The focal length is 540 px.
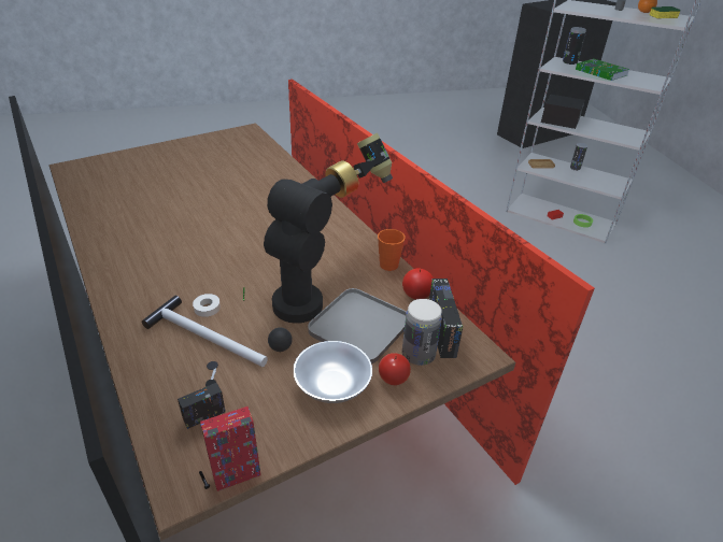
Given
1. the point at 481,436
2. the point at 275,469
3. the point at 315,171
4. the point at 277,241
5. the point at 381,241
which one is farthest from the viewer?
the point at 315,171

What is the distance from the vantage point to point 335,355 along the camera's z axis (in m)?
1.244

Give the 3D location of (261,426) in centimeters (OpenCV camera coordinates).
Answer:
(-20.4, 31.8, 110.8)

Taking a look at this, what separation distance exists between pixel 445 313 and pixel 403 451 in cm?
75.3

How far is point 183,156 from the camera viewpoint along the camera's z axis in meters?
2.058

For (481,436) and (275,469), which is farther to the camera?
(481,436)

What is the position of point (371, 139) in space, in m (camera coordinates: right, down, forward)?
(0.026, -0.343, 1.421)

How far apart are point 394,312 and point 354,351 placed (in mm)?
204

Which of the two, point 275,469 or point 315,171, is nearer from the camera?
point 275,469

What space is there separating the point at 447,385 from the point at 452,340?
102 millimetres

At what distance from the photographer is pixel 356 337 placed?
4.323 feet

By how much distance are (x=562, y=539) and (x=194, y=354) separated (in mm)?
1183

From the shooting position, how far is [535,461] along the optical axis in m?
1.802

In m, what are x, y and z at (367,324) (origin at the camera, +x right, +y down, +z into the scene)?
(0.014, 0.132, 1.355)

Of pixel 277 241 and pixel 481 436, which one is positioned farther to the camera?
pixel 481 436

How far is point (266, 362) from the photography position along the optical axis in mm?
1239

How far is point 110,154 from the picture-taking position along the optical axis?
205.5 centimetres

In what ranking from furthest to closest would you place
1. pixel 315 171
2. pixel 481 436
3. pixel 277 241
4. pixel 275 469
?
pixel 315 171 > pixel 481 436 > pixel 277 241 > pixel 275 469

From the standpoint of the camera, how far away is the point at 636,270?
8.691 ft

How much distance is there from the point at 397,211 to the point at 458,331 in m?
0.720

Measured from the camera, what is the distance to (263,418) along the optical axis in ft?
3.682

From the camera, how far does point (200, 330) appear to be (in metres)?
1.286

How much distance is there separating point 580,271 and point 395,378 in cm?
176.1
